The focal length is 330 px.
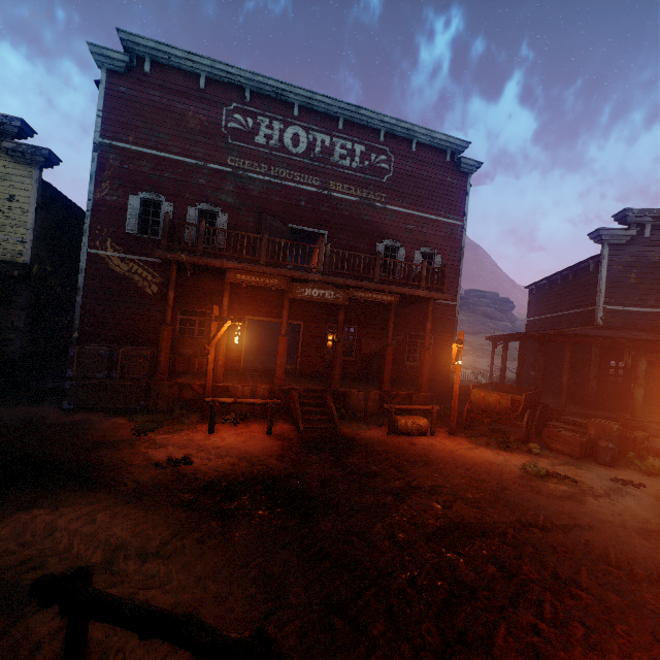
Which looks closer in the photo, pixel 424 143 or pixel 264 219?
pixel 264 219

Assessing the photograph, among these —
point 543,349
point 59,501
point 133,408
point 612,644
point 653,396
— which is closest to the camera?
point 612,644

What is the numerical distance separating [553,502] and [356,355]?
30.5 feet

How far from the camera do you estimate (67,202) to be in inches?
522

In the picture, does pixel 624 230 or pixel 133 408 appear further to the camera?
pixel 624 230

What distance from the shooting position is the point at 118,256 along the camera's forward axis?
12086 mm

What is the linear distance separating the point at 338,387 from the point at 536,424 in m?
6.84

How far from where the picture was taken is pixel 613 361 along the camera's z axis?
43.3ft

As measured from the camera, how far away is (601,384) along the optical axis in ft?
40.9

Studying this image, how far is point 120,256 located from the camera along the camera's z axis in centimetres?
1209

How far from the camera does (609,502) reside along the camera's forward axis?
268 inches

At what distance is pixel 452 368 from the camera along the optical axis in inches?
420

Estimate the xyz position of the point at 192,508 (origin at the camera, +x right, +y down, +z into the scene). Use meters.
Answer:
(-2.12, 2.75, 5.08)

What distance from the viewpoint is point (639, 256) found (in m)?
13.1

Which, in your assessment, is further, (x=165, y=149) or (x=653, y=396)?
(x=653, y=396)

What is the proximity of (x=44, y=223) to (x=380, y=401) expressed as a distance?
1382 cm

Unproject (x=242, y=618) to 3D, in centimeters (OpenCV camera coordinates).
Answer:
(-86, 286, 327)

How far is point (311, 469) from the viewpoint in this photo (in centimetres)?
698

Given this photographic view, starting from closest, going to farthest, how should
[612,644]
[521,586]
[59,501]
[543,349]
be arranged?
[612,644]
[521,586]
[59,501]
[543,349]

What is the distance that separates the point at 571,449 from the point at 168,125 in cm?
1755

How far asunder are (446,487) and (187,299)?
10.9 m

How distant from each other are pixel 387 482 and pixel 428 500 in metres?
0.92

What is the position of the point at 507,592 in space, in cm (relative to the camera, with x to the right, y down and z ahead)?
(214, 316, 398)
